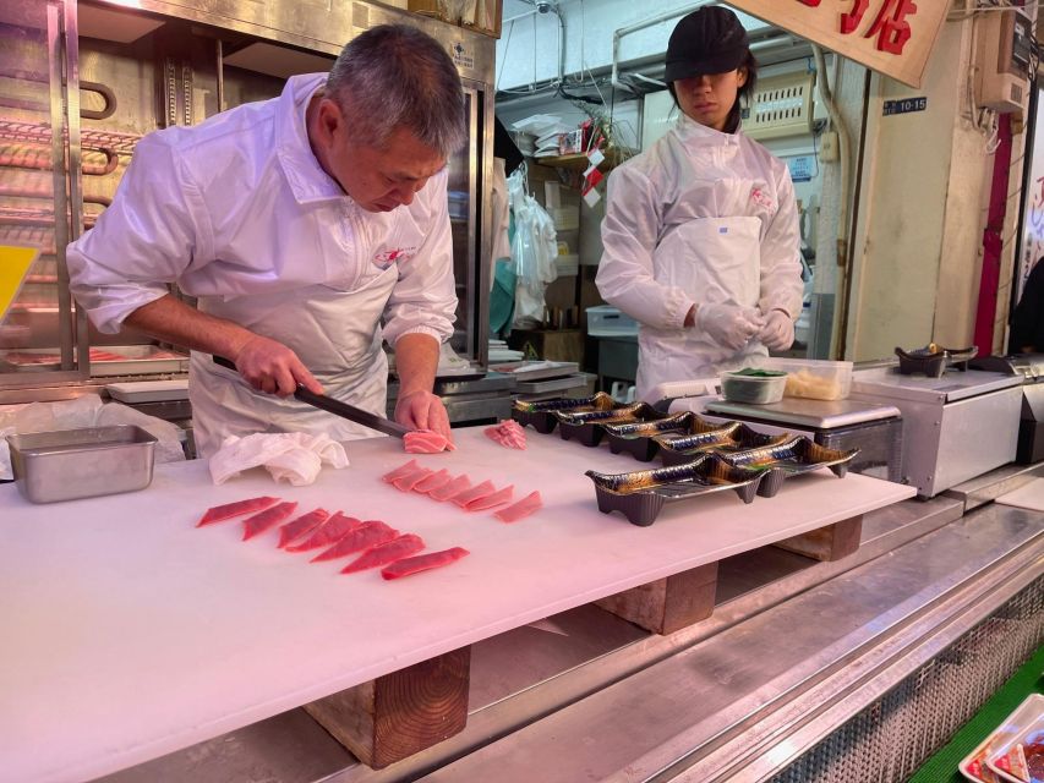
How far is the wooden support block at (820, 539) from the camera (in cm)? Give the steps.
Edges: (773, 545), (863, 515)
True size: about 18.1 cm
Size in the image = sqrt((863 - 773)^2 + (545 - 515)^2) = 95 px
Focal length: about 790 px
Distance = focal length * true size / size in the image = 790 * 18.1 / 95 = 150.5 cm
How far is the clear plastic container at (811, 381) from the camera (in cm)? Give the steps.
Edges: (758, 365), (852, 370)
True size: about 23.9 cm
Size in the image = sqrt((852 - 758)^2 + (370 - 365)^2) = 94 px
Distance = focal length * true size / size in the image = 790 * 23.9 / 94 = 200.9 cm
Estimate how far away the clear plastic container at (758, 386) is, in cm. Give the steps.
Edges: (720, 383), (785, 390)
True size: about 15.7 cm
Size in the image = sqrt((785 - 720)^2 + (390 - 383)^2) = 65 px
Distance = focal length * true size / size in the image = 790 * 15.7 / 65 = 190.8 cm
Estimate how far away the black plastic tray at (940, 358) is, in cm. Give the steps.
Edges: (894, 353), (976, 353)
True size: about 23.9 cm
Size in the image = 976 - 894 = 82 px
Distance = focal length * true size / size in the image = 790 * 23.9 / 82 = 230.3 cm
